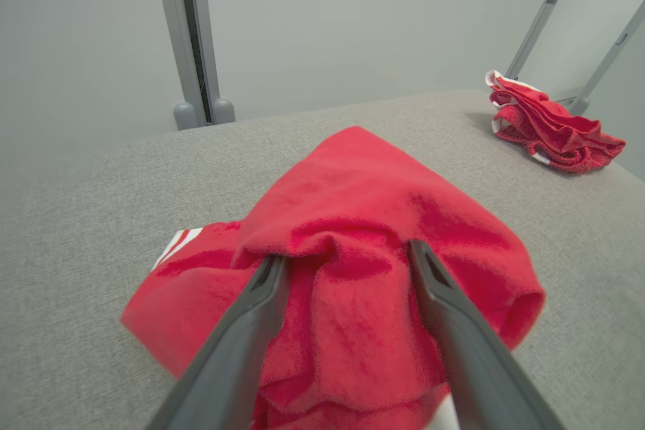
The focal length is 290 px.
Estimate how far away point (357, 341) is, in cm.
8.6
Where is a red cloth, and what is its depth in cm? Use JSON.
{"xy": [563, 139], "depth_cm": 33.3}
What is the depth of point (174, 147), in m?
0.286
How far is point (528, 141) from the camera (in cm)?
36.6
